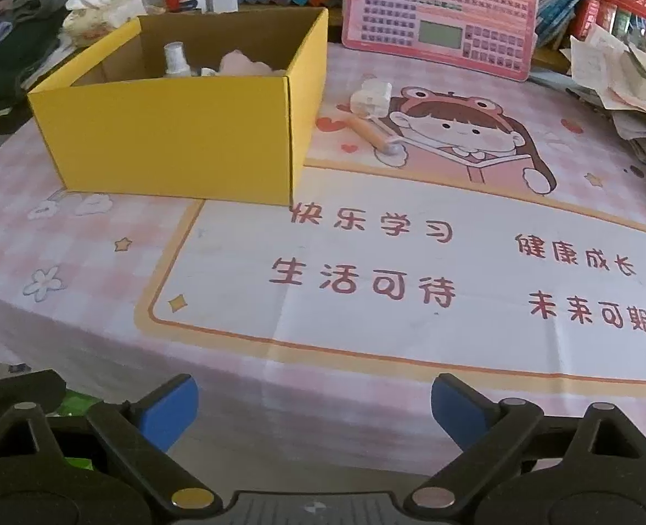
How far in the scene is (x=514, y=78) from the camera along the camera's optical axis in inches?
22.72

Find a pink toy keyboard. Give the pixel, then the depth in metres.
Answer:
[441,3], 0.549 metres

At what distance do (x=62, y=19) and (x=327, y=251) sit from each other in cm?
71.2

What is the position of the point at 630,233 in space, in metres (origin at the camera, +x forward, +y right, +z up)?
(0.348, 0.332, 0.035)

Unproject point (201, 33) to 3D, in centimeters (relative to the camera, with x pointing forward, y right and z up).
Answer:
(42.0, -14.3, 27.6)

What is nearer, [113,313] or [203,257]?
[113,313]

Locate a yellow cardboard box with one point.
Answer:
[173,130]

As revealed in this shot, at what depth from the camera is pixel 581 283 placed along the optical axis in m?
0.300

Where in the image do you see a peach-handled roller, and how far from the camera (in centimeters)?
(373, 134), 40.5 centimeters

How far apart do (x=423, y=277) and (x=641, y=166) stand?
1.448ft

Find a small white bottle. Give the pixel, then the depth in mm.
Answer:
(176, 60), 310 mm

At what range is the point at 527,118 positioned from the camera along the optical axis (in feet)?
1.610

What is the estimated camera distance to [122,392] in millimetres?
293

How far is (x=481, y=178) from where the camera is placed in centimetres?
38.5

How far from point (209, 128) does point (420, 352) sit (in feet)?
0.725

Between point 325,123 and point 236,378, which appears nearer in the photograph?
point 236,378

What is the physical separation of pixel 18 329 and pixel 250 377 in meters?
0.229

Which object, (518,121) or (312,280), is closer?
(312,280)

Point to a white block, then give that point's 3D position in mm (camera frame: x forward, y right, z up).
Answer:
(371,96), at (437, 56, 189)

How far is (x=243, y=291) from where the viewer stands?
0.285 metres

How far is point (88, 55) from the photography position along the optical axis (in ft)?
1.094

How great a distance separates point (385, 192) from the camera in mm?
361
